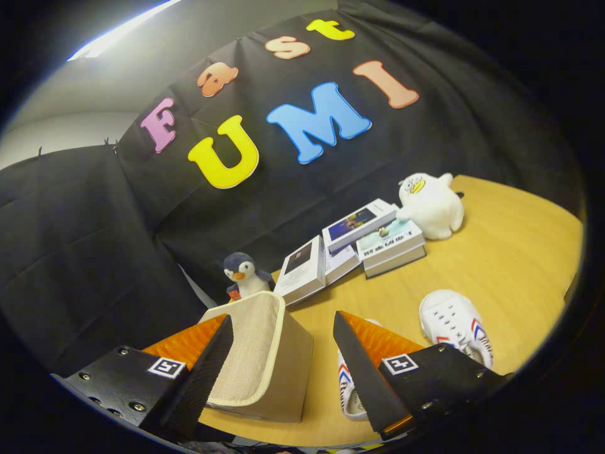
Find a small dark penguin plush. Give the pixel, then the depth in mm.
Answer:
(245, 273), 602 mm

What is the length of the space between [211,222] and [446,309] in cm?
99.4

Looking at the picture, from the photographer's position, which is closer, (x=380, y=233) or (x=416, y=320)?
(x=416, y=320)

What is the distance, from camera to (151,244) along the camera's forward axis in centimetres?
90.4

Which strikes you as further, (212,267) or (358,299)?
(212,267)

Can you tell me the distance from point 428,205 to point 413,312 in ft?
0.941

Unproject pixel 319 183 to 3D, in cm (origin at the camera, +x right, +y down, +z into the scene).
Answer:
(7.3, -20.4, 83.4)

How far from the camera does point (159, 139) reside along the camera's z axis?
0.815m

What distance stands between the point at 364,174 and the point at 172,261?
3.633 feet

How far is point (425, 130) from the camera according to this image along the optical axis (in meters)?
0.669

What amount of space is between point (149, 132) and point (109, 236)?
0.685m

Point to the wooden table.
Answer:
(510, 252)

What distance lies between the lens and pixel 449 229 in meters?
0.431

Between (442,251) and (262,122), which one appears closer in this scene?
(442,251)

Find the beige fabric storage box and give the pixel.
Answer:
[265,362]

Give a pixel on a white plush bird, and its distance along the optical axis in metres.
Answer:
(431, 205), 0.435 metres

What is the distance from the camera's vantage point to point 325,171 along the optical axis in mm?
813

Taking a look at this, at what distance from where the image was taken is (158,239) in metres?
0.967

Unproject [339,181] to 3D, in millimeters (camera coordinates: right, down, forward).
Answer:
(155, -214, 820)

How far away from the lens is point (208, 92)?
719 millimetres

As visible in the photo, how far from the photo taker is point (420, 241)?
43.3 cm
